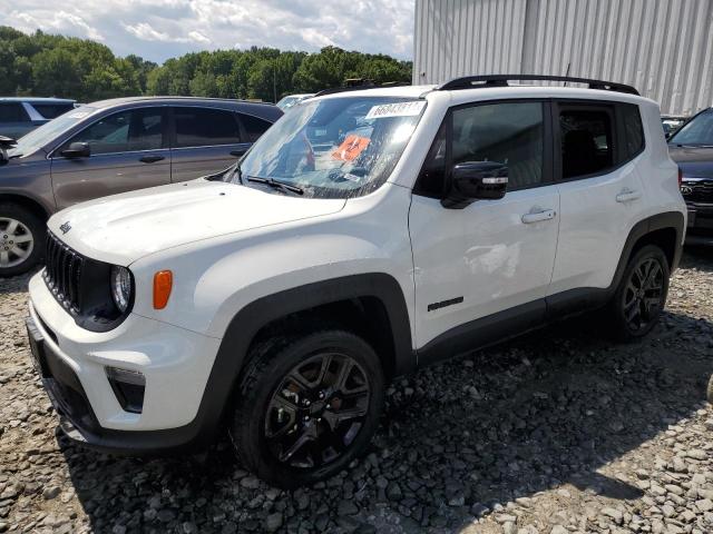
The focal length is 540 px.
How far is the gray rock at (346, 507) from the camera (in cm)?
231.1
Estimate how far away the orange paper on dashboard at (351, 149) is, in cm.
270.7
